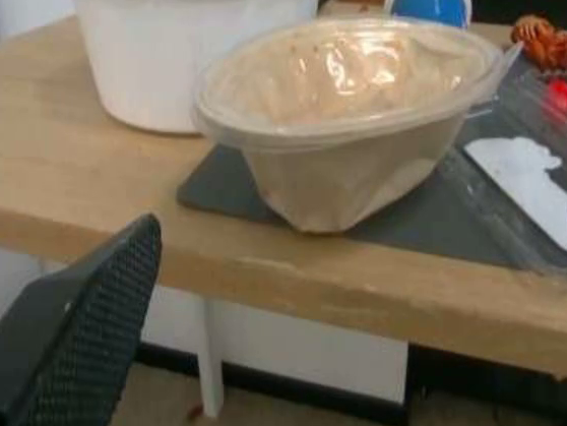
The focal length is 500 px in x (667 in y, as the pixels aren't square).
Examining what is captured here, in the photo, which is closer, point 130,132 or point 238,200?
point 238,200

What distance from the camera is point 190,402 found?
1.226 m

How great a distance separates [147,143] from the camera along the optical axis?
0.388 metres

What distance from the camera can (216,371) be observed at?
1190 mm

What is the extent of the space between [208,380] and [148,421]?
6.20 inches

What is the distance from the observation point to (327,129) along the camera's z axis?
0.710 feet

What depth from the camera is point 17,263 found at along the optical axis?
119.7cm

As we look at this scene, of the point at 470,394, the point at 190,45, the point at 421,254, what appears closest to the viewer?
the point at 421,254

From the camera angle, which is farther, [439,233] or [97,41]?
[97,41]

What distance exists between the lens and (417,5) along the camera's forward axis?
44.6cm

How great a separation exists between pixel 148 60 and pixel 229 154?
0.077 metres

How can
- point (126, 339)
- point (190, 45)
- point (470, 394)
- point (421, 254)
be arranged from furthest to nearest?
point (470, 394) > point (190, 45) > point (421, 254) > point (126, 339)

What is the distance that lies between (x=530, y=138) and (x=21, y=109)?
0.425 meters

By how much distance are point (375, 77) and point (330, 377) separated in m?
0.905

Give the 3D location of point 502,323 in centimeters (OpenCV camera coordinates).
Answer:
(10.4, 4.0, 23.1)

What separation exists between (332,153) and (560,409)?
45.72 inches

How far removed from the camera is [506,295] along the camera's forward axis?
0.243 meters

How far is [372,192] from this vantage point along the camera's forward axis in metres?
0.274

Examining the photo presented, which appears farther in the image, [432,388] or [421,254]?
[432,388]

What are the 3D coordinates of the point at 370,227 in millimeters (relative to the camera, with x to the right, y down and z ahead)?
(52, 6, 291)

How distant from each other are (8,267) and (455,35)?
44.95 inches

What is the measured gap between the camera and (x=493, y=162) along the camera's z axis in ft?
1.122

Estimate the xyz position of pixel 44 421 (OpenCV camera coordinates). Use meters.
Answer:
(-0.035, 0.023, 0.076)
